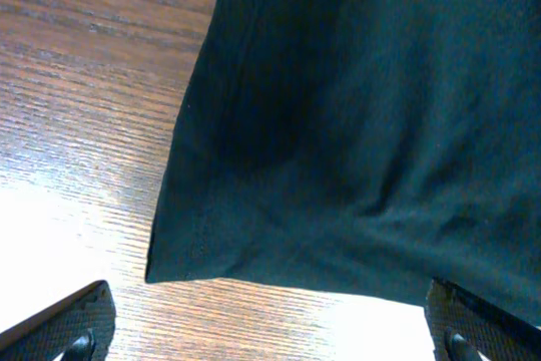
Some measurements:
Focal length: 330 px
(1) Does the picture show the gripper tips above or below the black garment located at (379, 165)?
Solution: below
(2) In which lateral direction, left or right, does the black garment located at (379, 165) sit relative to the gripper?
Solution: right
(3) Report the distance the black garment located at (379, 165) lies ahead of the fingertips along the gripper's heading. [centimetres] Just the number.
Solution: 3.3
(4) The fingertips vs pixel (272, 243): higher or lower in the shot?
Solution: lower
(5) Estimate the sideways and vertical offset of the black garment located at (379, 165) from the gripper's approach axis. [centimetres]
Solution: 3.8 to the right; 2.7 up
